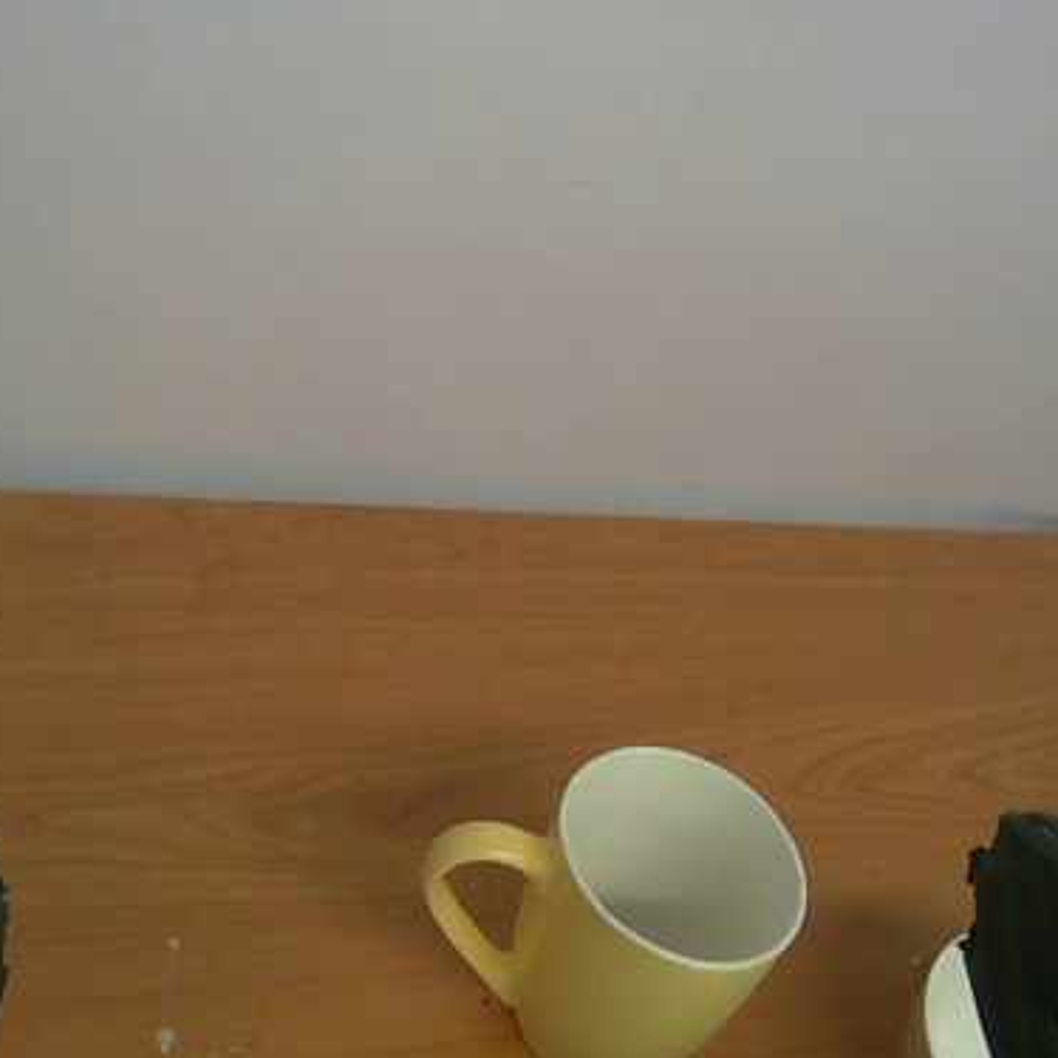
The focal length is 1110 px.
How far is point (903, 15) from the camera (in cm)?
51.7
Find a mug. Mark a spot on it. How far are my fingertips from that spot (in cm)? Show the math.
Where the fingertips would meet: pixel (484, 884), depth ≈ 9.5 cm
Mug: pixel (663, 898), depth ≈ 38.7 cm
Ahead = object depth − fingertip depth = 38.7 − 9.5 = 29.2 cm
Right of the fingertips ≈ 6.7 cm
Down from the fingertips ≈ 11.2 cm
Total distance = √(ahead² + right² + down²) = √(29.2² + 6.7² + 11.2²) = 32.0 cm
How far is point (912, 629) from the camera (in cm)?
63.8
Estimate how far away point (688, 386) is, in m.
0.625
